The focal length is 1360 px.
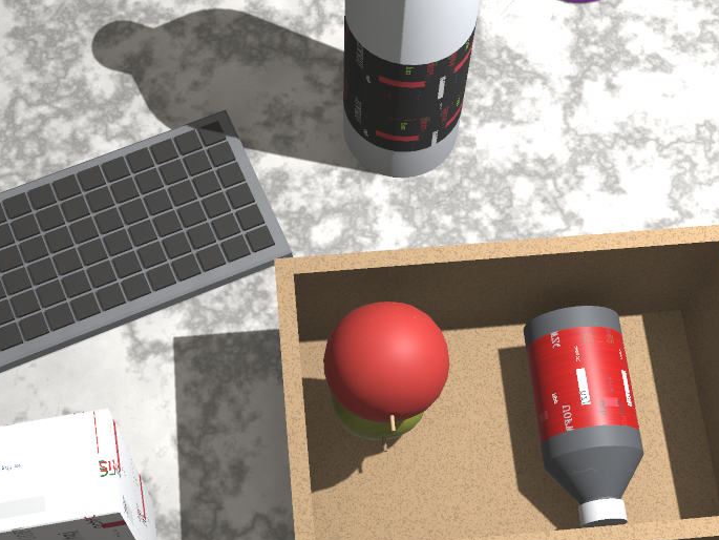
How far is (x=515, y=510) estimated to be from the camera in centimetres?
92.0

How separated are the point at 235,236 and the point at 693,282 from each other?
0.324 meters

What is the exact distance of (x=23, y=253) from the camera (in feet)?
3.214

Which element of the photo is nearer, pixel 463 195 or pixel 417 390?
pixel 417 390

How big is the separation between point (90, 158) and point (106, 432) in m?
0.348

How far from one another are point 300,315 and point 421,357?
0.440ft

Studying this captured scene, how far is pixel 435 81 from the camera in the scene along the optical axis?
0.909 meters

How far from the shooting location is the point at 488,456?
3.068 feet

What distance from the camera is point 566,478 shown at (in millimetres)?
886

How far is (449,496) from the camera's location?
3.029ft

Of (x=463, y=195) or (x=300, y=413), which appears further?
(x=463, y=195)

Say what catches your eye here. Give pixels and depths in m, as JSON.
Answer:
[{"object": "bottle", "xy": [585, 408], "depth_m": 0.882}]

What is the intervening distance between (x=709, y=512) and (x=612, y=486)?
89 millimetres

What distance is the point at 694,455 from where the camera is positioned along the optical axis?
93.8cm

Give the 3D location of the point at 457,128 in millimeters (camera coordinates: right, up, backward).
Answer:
(73, 105, -1015)

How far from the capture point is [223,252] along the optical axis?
38.69 inches

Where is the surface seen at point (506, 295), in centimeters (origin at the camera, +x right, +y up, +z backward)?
(10.0, -1.8, -92.7)
